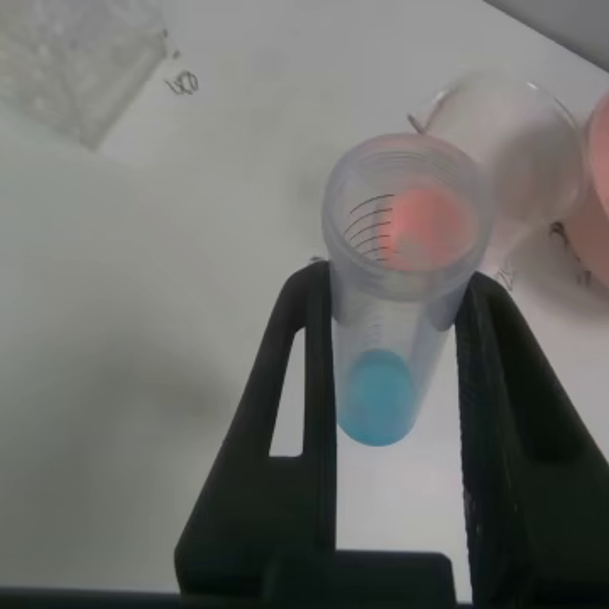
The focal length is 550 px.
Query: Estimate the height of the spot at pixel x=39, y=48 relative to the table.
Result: It's 0.017 meters up.
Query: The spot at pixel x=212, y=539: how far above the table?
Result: Its height is 0.218 meters.
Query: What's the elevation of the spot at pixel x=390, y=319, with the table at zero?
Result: It's 0.190 meters up.
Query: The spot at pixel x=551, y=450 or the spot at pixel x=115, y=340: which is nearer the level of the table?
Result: It's the spot at pixel x=115, y=340.
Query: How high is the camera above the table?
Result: The camera is at 0.296 meters.
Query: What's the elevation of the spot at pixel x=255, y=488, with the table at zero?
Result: It's 0.215 meters up.
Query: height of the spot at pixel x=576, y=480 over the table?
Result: Its height is 0.225 meters.
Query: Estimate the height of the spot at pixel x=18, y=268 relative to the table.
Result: Its height is 0.000 meters.
